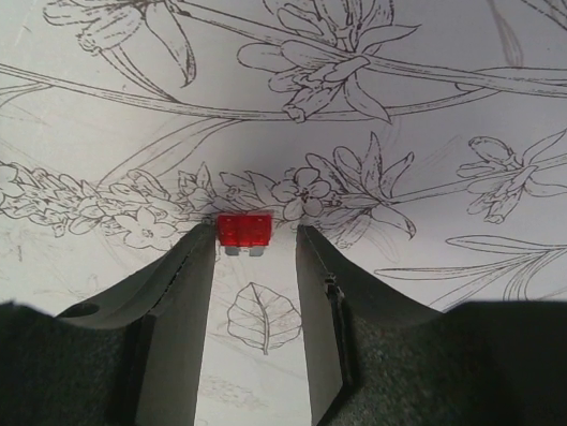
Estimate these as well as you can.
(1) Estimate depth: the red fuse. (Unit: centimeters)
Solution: 14.7 centimetres, roughly.
